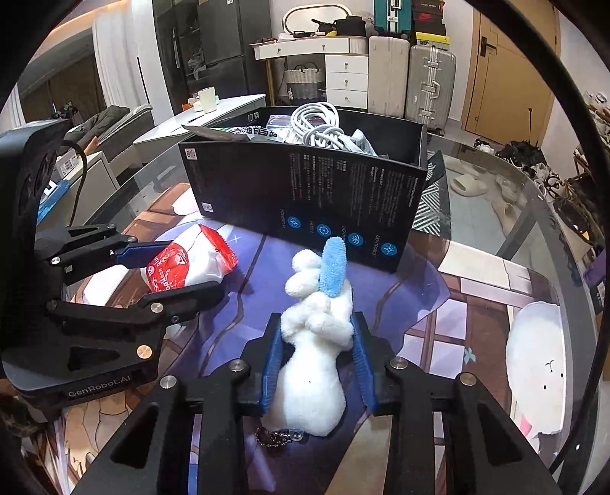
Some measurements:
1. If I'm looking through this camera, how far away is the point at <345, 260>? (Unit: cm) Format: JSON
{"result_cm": 11.9}
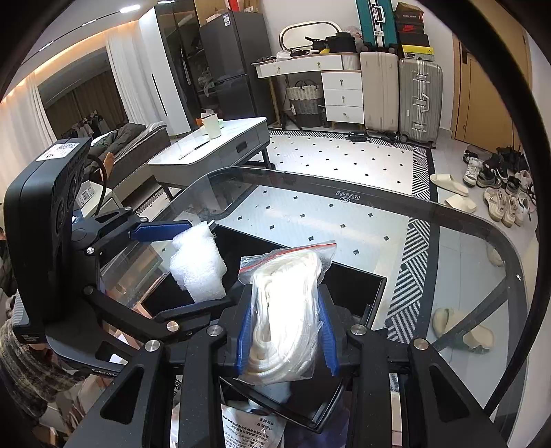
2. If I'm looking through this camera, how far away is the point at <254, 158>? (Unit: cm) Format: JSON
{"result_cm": 142.9}
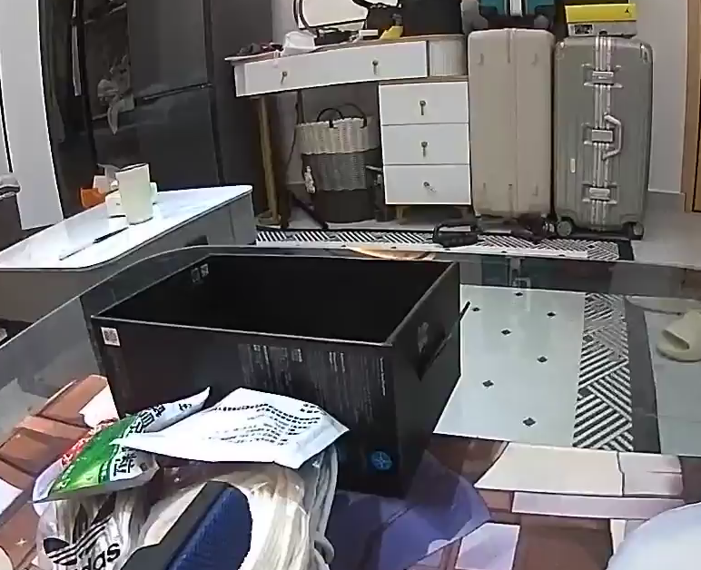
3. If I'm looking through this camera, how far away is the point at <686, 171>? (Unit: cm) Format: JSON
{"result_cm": 203.5}
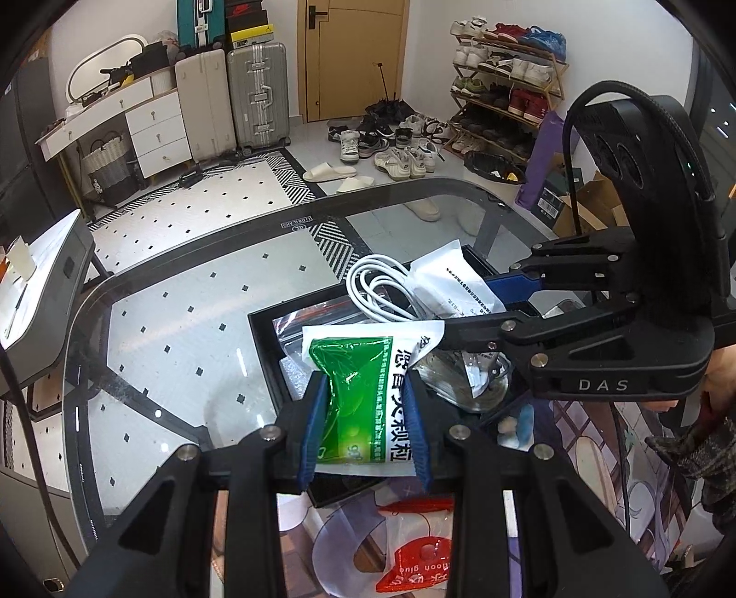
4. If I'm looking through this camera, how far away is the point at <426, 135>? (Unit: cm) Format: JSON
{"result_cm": 167.7}
